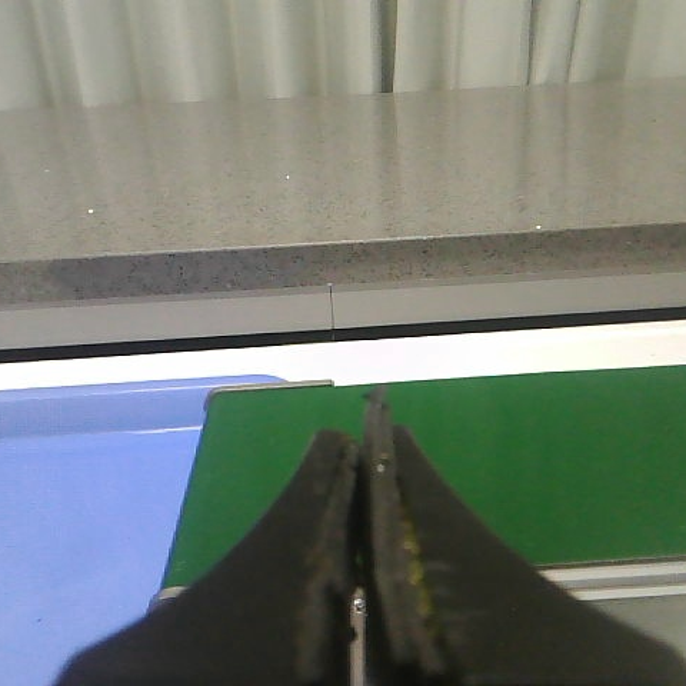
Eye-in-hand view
Looking at this frame, how far are the fingertips from the blue tray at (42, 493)? (in mm) Answer: Roughly 403 millimetres.
Operator question: is the green conveyor belt on the right of the gripper? Write 1 for yes and 0 for no. Answer: 1
Still short of the green conveyor belt after the jaws advance 400 millimetres straight ahead? Write 1 for yes and 0 for no. Answer: 0
